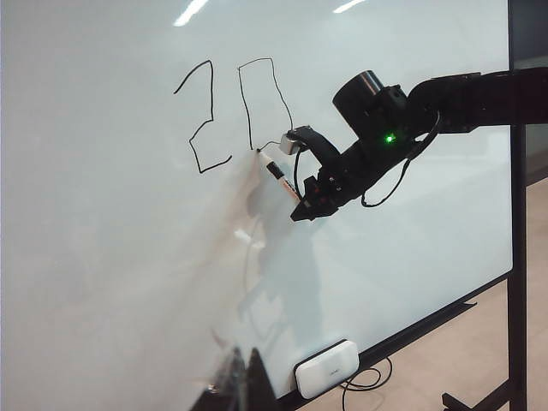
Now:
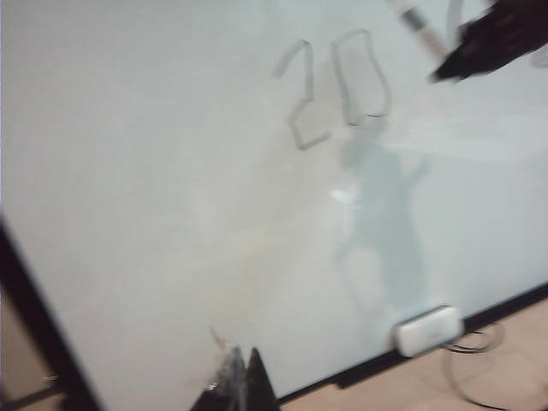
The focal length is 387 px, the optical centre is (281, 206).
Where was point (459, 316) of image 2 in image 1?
[357, 350]
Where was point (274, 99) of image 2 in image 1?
[171, 115]
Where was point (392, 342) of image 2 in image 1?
[294, 383]
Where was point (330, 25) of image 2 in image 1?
[234, 47]
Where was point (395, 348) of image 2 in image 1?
[296, 389]
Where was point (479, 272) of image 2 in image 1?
[375, 305]
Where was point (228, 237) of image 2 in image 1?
[108, 269]
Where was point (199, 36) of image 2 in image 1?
[84, 35]
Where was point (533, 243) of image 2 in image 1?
[420, 275]
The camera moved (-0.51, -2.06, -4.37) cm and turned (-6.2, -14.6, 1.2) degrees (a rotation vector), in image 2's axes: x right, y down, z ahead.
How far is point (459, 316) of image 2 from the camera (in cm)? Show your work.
Same point in image 1: (357, 350)
Lens distortion: small
Corrected for the turn = (357, 350) rotated by (6.2, 14.6, -1.2) degrees = (465, 311)
Shift in x = 465 - 459 = 6 px, too small to triangulate
Depth by eye ≈ 74.2 cm
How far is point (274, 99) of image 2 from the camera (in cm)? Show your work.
Same point in image 1: (171, 115)
Lens distortion: small
Corrected for the turn = (171, 115) rotated by (6.2, 14.6, -1.2) degrees = (268, 75)
Shift in y = 75 - 99 = -24 px
Pixels from centre = 75 - 206 = -131 px
Depth = (focal length * move down - pixels from centre * move ahead) / shift = (387 * (-2.06) - (-131) * (-4.37)) / (-24) = (-797.22 - 572.47) / (-24) = -1369.69 / (-24) = 57.1 cm
